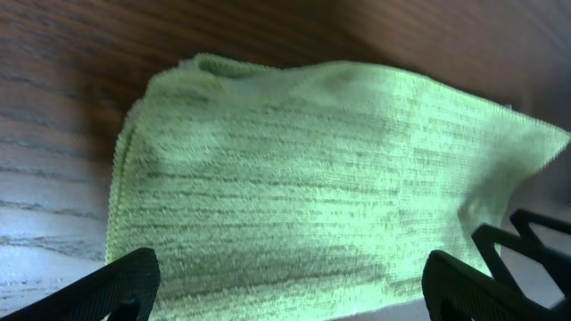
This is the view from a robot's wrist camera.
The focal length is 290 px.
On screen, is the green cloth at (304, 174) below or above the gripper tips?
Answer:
The green cloth at (304, 174) appears above the gripper tips in the 2D image.
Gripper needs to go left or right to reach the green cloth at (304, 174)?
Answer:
It's right for the green cloth at (304, 174).
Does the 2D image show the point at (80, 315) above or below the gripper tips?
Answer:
In the 2D image, the point at (80, 315) is below the gripper tips.
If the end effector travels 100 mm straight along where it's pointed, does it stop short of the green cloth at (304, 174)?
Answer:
nope
